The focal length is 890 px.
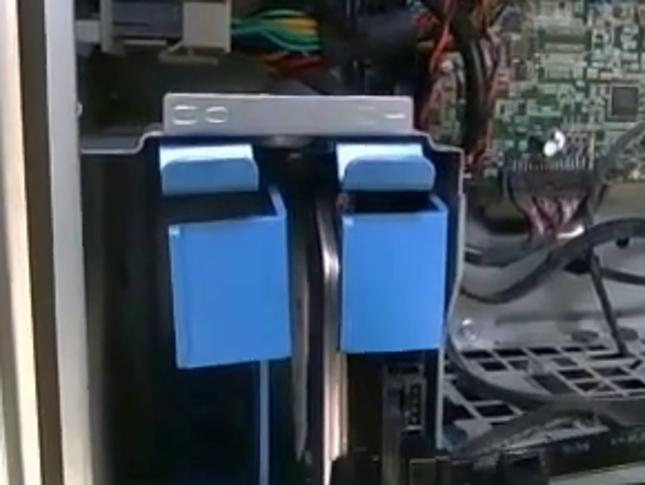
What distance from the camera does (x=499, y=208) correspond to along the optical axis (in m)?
0.310

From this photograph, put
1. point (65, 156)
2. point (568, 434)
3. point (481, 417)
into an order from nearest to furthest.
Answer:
point (65, 156)
point (568, 434)
point (481, 417)

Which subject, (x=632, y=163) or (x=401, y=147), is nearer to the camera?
(x=401, y=147)

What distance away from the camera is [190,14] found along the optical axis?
193 mm

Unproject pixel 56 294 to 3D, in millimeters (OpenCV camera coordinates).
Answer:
(-41, 8, 140)

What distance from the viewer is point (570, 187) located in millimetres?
309

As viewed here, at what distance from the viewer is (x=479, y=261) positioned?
0.308 m

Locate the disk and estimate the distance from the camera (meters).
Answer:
(392, 283), 0.158 meters

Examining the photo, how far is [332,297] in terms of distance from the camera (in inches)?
6.36

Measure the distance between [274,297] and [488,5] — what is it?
0.119 metres

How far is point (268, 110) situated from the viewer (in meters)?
0.153

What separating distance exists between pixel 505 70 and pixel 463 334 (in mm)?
96

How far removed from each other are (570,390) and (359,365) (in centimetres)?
13.3

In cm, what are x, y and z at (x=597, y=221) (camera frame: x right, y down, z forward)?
(10.2, -0.8, 32.4)

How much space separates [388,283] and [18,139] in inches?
7.21

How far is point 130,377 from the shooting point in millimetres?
292

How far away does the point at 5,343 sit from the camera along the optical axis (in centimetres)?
30.6

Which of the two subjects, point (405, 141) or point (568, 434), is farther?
point (568, 434)
